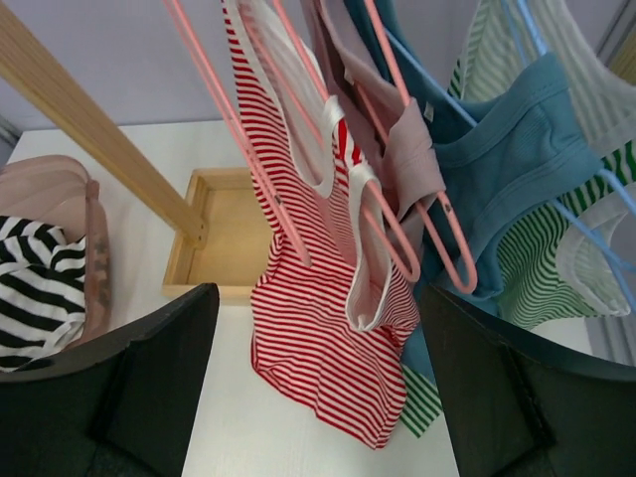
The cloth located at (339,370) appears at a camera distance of 526 millimeters.
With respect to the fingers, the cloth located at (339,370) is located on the right.
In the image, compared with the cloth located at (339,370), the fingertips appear higher.
